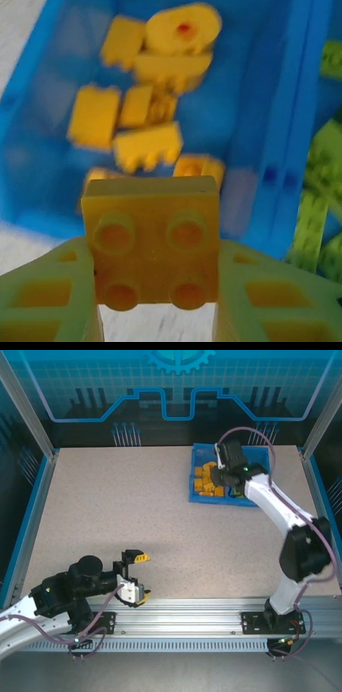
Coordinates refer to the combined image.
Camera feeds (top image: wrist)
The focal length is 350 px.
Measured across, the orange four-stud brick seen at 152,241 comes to 1.2 inches.
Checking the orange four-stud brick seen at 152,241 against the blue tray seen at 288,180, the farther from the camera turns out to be the blue tray.
